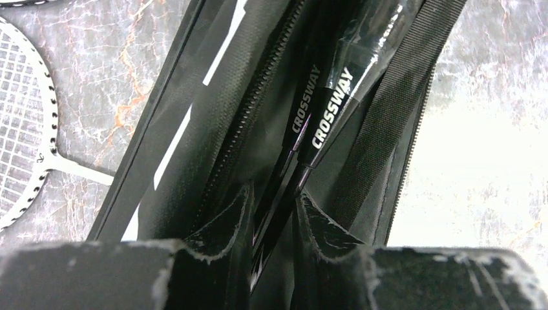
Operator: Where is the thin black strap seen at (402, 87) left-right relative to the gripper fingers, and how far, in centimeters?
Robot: The lateral move that lines the hand up with the thin black strap seen at (402, 87) is 6.3 centimeters to the right.
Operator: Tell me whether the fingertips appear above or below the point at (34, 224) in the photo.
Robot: The fingertips appear above the point at (34, 224) in the photo.
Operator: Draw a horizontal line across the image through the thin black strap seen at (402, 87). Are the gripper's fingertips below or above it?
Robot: In the image, the gripper's fingertips are below the thin black strap seen at (402, 87).
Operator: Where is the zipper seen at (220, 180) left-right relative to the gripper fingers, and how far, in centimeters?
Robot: The lateral move that lines the hand up with the zipper seen at (220, 180) is 2.4 centimeters to the left.
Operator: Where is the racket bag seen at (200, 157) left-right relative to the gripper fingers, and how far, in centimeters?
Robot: The lateral move that lines the hand up with the racket bag seen at (200, 157) is 3.0 centimeters to the left.
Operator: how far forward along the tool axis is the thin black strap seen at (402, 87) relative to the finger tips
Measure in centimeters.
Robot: Counting only the direction the gripper points, the thin black strap seen at (402, 87) is ahead of the jaw tips by 3.2 centimeters.
